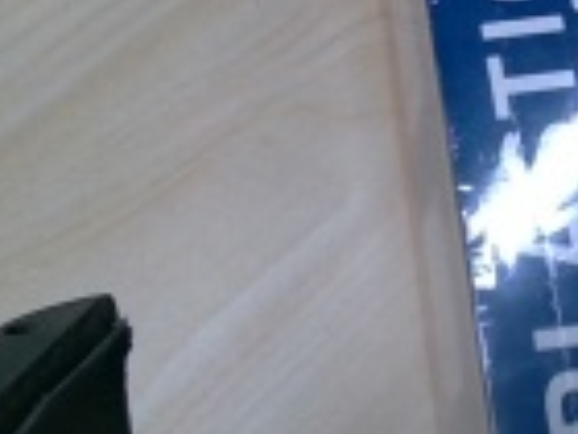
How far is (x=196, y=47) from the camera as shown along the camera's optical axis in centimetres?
20.5

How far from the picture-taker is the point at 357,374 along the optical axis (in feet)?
0.577

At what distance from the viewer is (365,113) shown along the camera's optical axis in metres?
0.198

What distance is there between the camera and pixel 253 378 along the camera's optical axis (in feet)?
0.577

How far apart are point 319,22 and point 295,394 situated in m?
0.085

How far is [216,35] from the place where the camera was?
8.12 inches

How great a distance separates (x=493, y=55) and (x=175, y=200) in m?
0.077

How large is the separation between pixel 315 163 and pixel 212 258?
0.030 m

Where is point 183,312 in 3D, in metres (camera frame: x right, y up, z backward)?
(-0.020, -0.019, -0.181)

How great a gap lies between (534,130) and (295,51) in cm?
8.0

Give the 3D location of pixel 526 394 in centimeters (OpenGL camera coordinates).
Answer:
(3.4, -2.5, -12.3)

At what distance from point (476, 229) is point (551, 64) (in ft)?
0.103

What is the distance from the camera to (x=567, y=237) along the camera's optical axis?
0.428 feet

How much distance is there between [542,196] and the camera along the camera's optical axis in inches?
5.25

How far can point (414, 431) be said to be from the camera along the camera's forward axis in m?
0.171

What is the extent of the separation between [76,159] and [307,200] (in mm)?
49

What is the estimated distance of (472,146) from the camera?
0.138m

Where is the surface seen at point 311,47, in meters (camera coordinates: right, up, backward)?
(0.006, 0.038, -0.205)

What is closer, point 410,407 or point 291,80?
point 410,407
